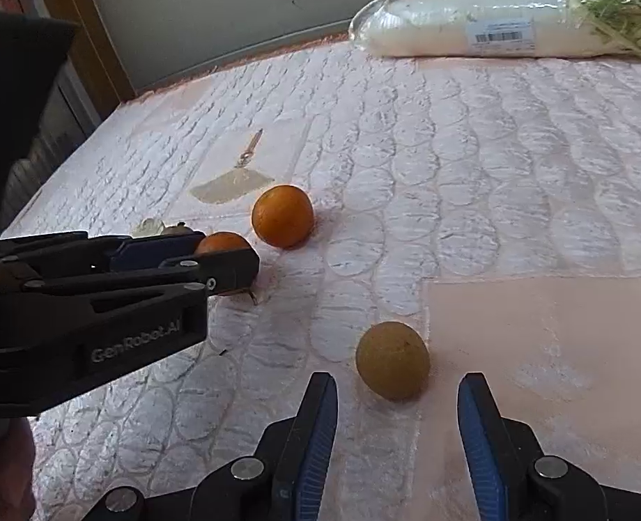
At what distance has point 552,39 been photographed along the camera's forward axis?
0.292m

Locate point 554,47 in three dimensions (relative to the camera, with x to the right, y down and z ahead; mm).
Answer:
(195, -189, 299)

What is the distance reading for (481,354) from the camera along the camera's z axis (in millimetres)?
152

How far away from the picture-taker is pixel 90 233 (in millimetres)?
348

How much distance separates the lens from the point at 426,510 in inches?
4.63

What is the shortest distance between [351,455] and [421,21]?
360 mm

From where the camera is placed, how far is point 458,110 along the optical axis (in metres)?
0.291

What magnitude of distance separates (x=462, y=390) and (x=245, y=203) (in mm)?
214

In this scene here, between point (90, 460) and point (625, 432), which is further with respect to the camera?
point (90, 460)

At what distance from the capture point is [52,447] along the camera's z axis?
7.46 inches

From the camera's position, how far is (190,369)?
0.198m

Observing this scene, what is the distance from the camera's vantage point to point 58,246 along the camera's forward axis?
0.166 metres

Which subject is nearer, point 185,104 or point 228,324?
point 228,324

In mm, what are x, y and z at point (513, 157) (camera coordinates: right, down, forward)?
(112, -63, 230)

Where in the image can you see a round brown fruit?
[392,360]

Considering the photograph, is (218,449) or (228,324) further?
(228,324)

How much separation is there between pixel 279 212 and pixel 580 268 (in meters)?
0.150

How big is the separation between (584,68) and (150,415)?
39.8cm
